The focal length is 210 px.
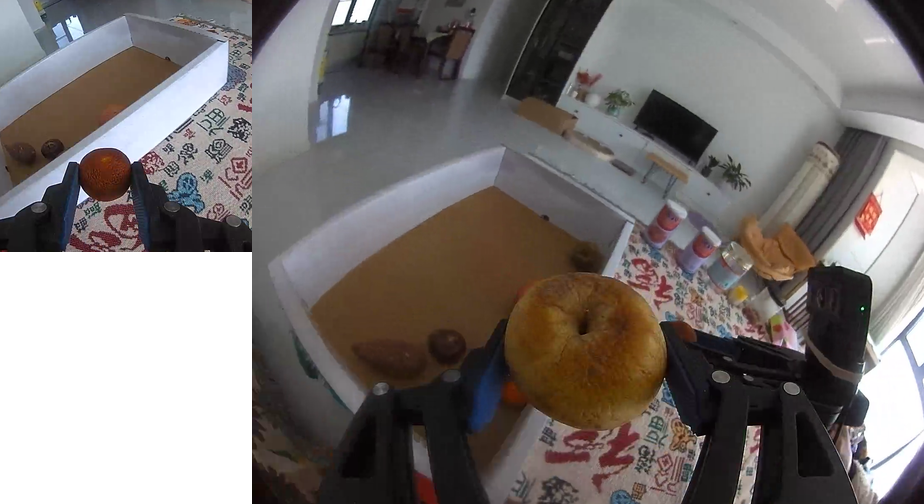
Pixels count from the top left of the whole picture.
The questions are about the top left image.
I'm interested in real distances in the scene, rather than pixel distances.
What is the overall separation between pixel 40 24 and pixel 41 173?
3465mm

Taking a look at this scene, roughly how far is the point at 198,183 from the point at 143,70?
0.300 metres

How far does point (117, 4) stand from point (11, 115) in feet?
9.773

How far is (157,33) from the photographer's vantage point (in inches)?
17.91

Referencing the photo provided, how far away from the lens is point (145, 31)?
48.3 centimetres

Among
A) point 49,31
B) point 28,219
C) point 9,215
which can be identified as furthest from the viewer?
point 49,31

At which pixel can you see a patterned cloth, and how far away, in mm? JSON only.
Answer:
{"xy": [251, 169], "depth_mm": 265}

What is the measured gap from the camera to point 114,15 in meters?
2.448

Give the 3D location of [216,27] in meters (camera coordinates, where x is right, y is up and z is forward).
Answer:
(0.291, 0.298, 0.550)

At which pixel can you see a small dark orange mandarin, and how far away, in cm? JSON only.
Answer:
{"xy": [104, 174], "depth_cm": 10.8}

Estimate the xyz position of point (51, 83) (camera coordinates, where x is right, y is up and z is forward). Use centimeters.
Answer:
(-18.6, 10.7, 49.1)

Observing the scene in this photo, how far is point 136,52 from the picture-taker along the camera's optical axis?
54.5 cm

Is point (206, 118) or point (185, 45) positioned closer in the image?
point (206, 118)

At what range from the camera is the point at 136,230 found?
0.254 m

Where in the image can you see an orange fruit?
[112, 112]

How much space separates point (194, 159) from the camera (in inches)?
12.00

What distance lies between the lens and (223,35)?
51.2 cm

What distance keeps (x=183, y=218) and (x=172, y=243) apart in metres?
0.010

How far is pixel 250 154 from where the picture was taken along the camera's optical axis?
0.281 metres

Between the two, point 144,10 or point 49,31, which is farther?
point 49,31
